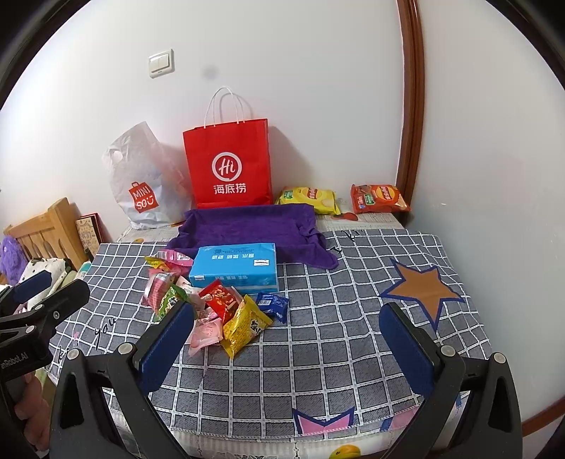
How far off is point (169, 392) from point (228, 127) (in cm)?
56.8

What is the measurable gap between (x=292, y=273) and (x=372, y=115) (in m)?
0.554

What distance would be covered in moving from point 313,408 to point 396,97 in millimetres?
820

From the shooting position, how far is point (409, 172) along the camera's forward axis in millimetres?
644

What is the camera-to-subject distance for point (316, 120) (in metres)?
0.590

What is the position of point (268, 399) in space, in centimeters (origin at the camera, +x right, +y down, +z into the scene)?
(-2.3, 20.7, 22.9)

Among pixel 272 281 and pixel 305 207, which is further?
pixel 305 207

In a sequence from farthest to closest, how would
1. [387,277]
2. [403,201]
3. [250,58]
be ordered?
[403,201], [250,58], [387,277]

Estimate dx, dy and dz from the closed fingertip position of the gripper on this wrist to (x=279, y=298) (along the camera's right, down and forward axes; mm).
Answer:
(-13, 61, 227)

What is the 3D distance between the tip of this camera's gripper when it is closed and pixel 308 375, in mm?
196

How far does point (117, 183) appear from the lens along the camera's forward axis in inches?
19.38

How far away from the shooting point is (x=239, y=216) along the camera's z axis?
60.5 cm

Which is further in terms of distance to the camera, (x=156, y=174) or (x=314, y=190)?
(x=314, y=190)

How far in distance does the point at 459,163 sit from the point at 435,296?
359 millimetres

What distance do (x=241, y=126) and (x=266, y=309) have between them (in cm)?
43.0

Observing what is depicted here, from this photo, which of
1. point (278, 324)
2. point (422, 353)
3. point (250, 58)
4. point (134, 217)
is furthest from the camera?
point (134, 217)

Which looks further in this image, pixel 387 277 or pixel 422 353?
pixel 387 277

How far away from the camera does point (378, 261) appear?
1.456 ft

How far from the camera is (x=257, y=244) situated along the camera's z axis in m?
0.412

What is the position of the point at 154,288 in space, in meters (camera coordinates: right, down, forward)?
(-0.234, 0.086, 0.330)

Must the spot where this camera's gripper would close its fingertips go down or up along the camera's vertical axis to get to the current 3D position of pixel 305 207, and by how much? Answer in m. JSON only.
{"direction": "up", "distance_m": 0.126}

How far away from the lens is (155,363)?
6.4 cm

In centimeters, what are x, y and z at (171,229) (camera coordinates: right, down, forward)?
(-34.3, -3.3, 58.8)

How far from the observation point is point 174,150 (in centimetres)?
59.8

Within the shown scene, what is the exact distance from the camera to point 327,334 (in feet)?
1.001

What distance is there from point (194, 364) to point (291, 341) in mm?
150

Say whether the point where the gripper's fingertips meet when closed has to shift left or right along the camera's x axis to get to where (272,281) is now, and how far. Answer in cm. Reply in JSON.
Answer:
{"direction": "left", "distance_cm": 2.6}
